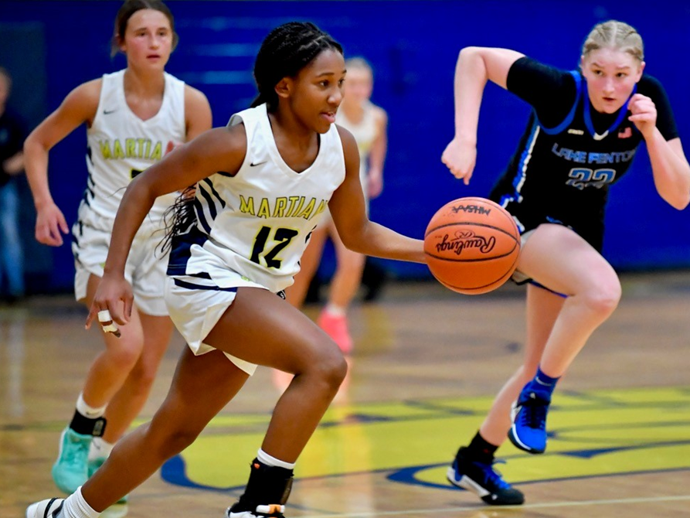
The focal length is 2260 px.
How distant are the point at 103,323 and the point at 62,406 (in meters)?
6.21

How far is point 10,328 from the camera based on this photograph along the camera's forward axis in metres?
18.8

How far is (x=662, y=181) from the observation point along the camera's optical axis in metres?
8.01

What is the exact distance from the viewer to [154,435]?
677 centimetres

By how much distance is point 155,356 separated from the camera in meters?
8.87

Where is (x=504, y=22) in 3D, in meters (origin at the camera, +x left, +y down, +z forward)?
(-1.69, -2.50, 23.99)

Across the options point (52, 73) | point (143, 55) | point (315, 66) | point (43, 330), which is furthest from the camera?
point (52, 73)

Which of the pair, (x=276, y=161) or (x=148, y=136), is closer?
(x=276, y=161)

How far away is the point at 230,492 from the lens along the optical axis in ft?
29.3

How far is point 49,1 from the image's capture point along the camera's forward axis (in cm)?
2224

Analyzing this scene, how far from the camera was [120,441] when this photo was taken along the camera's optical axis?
692 centimetres

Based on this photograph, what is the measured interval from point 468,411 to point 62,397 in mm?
2527

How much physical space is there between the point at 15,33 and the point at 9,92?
58cm

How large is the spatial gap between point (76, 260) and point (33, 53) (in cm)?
1362

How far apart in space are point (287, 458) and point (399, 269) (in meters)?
17.9

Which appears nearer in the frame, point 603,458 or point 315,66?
point 315,66

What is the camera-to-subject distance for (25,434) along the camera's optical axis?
440 inches

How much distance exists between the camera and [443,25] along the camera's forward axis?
77.9 ft

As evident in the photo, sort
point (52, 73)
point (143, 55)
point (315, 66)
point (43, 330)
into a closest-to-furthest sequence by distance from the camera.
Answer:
point (315, 66) → point (143, 55) → point (43, 330) → point (52, 73)

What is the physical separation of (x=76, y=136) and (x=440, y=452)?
12613 mm

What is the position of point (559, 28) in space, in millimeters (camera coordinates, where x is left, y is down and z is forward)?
(-2289, -2467, 24202)

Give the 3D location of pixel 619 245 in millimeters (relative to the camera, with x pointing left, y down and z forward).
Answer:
(-3014, -149, 24869)

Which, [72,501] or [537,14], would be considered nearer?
[72,501]
